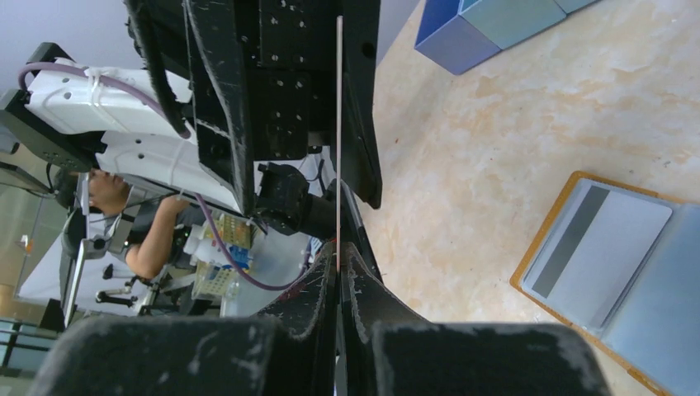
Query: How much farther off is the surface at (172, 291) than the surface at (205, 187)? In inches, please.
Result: Along the optical axis, the surface at (172, 291) is offset behind the surface at (205, 187) by 95.8 inches.
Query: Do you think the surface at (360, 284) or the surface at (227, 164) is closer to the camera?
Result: The nearer to the camera, of the surface at (360, 284) and the surface at (227, 164), is the surface at (360, 284).
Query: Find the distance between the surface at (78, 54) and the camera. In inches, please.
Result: The distance between the camera and the surface at (78, 54) comes out to 24.9 inches.
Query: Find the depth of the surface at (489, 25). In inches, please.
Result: Relative to the camera, the surface at (489, 25) sits at a depth of 14.2 inches.
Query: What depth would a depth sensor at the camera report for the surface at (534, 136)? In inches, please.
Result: The surface at (534, 136) sits 12.8 inches from the camera.
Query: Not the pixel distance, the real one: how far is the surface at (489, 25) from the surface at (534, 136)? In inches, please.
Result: The straight-line distance between the surface at (489, 25) and the surface at (534, 136) is 5.1 inches.
